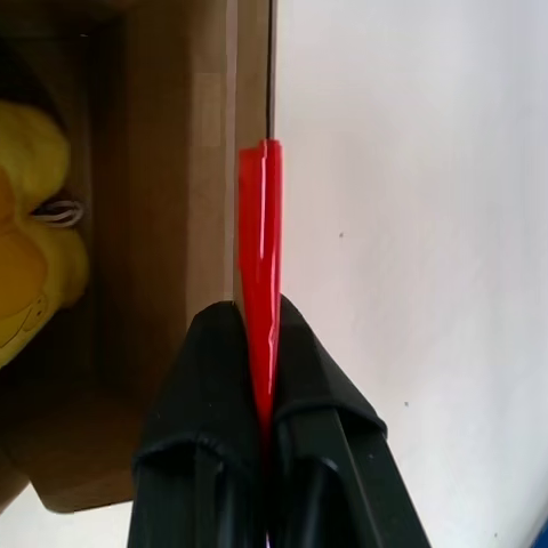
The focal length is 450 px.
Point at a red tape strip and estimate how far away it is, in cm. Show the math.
Pixel: (259, 250)
Opposite edges: (257, 413), (261, 140)
Apparent span = √((261 − 257)² + (413 − 140)²) = 273 px
Actual span ≈ 4.0 cm
Depth = focal length × actual span ÷ apparent span = 450 × 4.0 ÷ 273 = 6.6 cm
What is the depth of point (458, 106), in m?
0.187
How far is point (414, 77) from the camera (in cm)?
18.6
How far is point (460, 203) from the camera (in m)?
0.193
